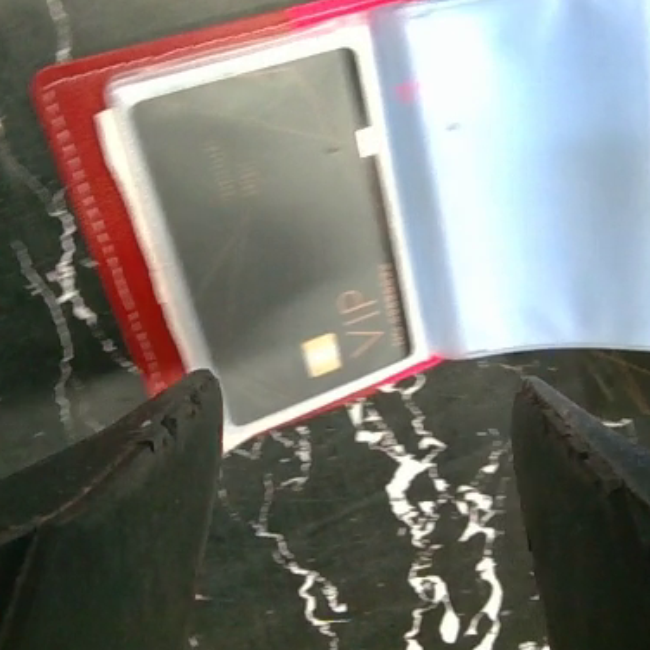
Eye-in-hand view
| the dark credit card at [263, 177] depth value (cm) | 17.5 |
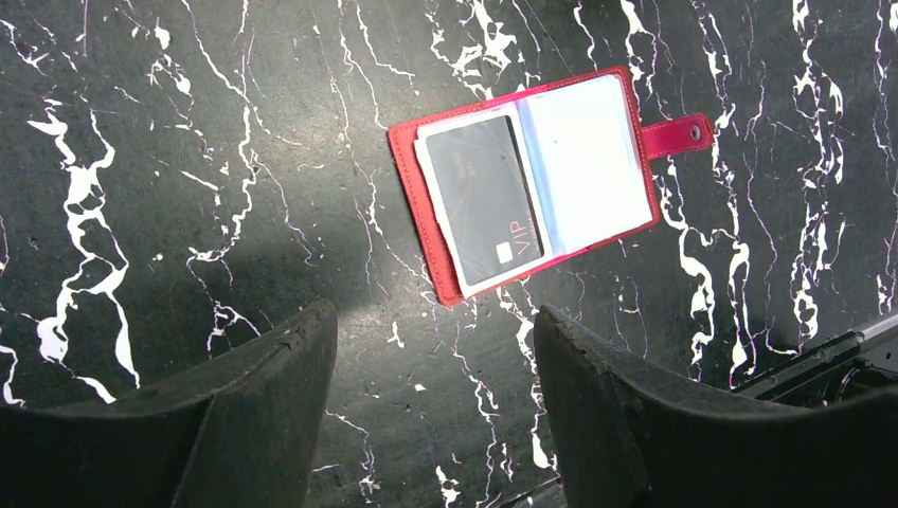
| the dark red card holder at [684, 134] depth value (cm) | 27.9 |
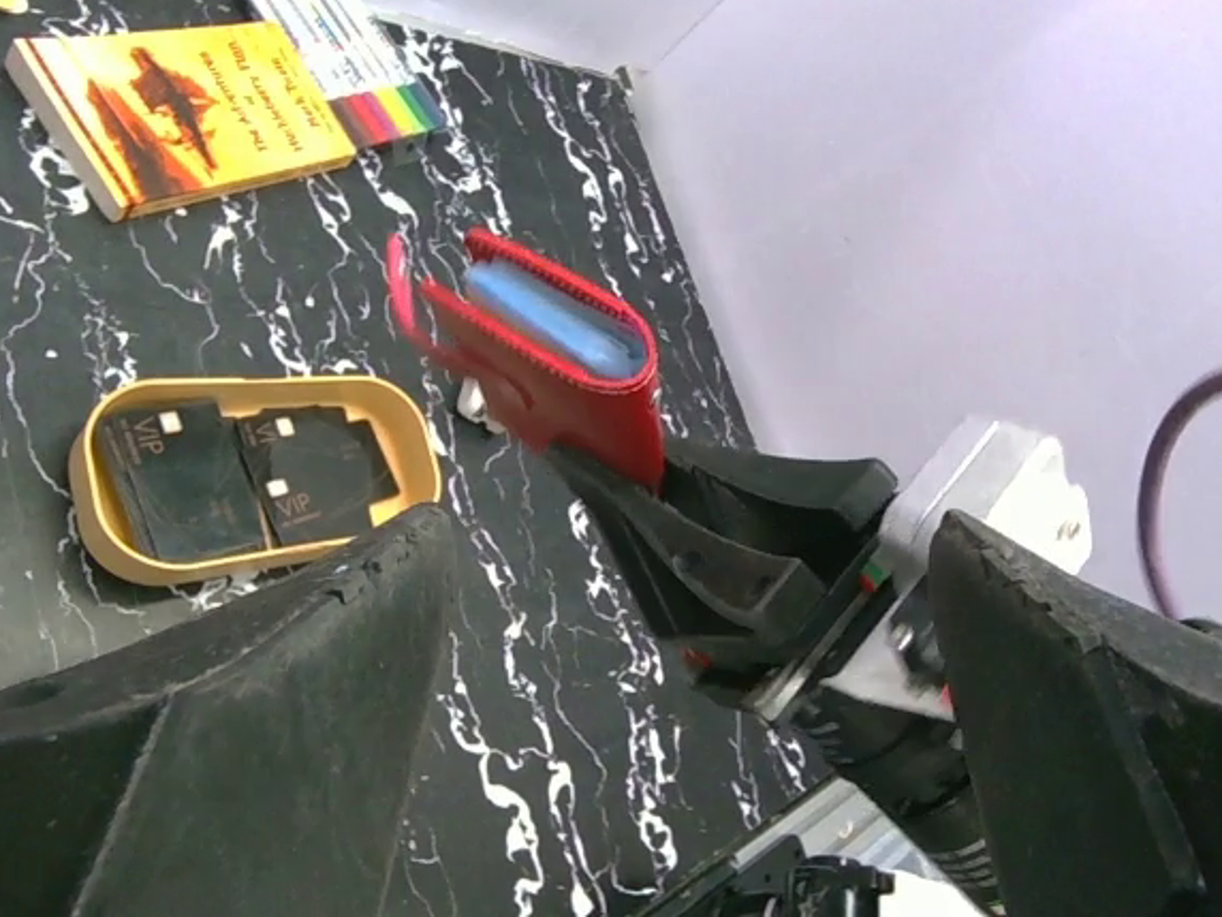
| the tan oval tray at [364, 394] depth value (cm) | 58.1 |
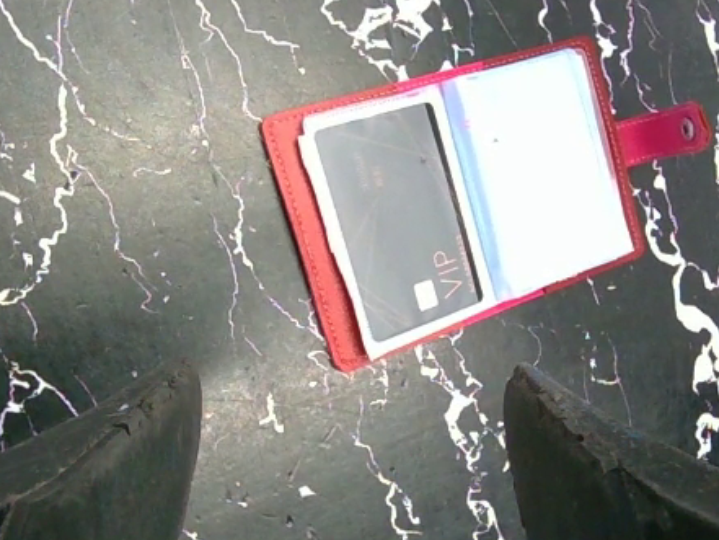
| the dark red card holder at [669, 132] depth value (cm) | 32.6 |
